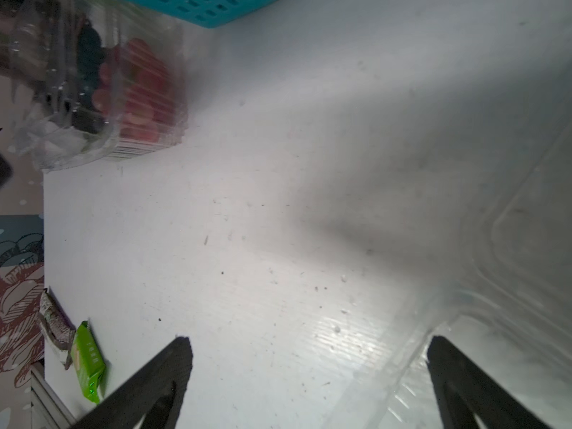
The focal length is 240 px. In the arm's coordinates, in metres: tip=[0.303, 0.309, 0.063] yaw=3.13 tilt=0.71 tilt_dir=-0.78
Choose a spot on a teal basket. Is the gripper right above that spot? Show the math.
Teal basket: at (210, 14)
Going straight down, the gripper lands at: (356, 309)
Offset right in the picture ~ -0.094 m
Offset up in the picture ~ 0.177 m
Picture right, in the arm's axes = (cos(yaw), sin(yaw)) = (cos(3.13), sin(3.13)) = (-1.000, 0.012)
Picture up, in the arm's axes = (-sin(yaw), cos(yaw)) = (-0.012, -1.000)
Move = offset right * picture right + offset up * picture up = -0.094 * (-1.000, 0.012) + 0.177 * (-0.012, -1.000) = (0.092, -0.178) m
Goal = tip + move = (0.303, 0.309) + (0.092, -0.178) = (0.395, 0.131) m
Length of the move = sqrt(0.092**2 + (-0.178)**2) = 0.200 m
Lined up (within 0.02 m)? 0.200 >= 0.02, so no
